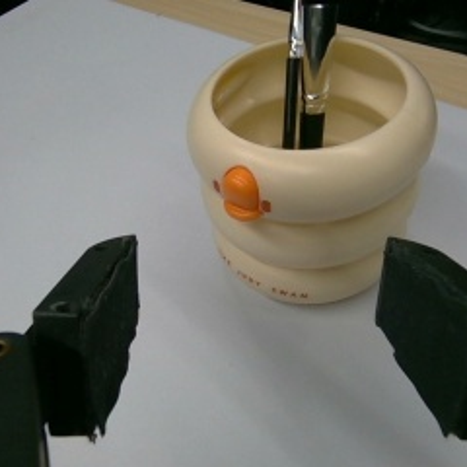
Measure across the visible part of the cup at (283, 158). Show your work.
Actual span ≈ 10.1 cm
Edge pixels: (187, 129), (416, 198)
Span in the image = √((416 - 187)² + (198 - 129)²) = 239 px
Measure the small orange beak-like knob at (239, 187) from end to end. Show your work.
Actual span ≈ 2.1 cm
Edge pixels: (236, 166), (244, 220)
Span in the image = √((244 - 236)² + (220 - 166)²) = 55 px
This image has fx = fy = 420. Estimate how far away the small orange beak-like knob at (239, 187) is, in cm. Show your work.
Depth = focal length · actual span / span in the image = 420 · 2.1 / 55 = 16.0 cm
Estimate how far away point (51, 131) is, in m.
0.358
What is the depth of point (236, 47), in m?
0.388
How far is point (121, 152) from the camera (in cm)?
32.3
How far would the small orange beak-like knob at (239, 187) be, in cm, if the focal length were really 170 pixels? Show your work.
Depth = focal length · actual span / span in the image = 170 · 2.1 / 55 = 6.5 cm
